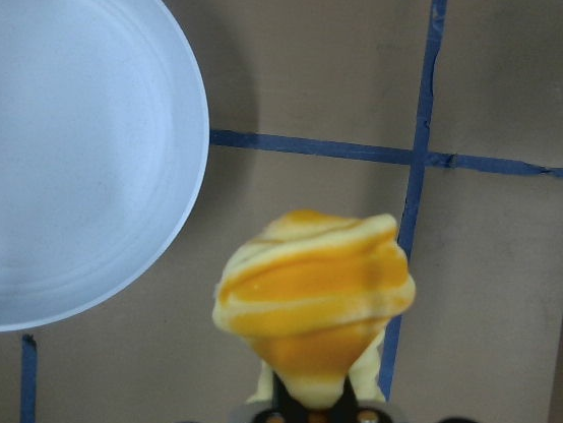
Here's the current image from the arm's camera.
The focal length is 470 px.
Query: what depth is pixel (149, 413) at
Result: About 13.0 inches.
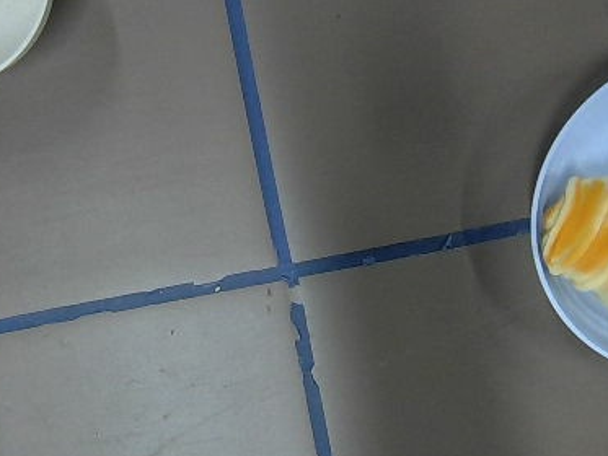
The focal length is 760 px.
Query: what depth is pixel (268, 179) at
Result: About 19.3 inches.
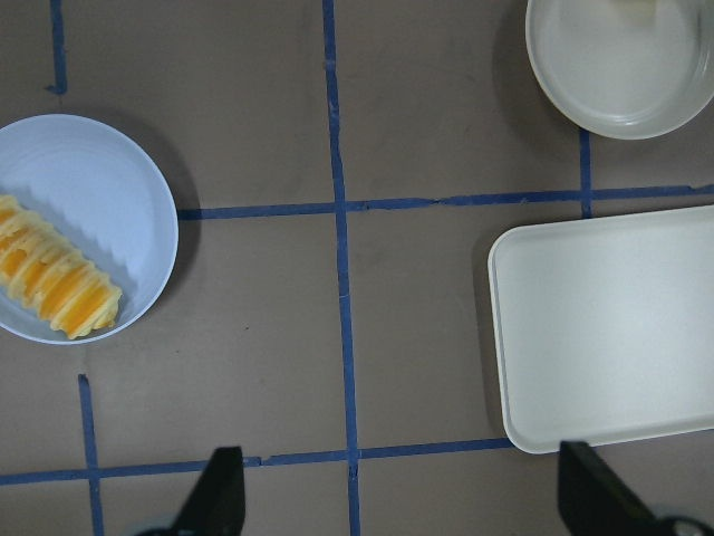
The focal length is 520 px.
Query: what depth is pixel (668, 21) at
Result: About 19.4 inches.
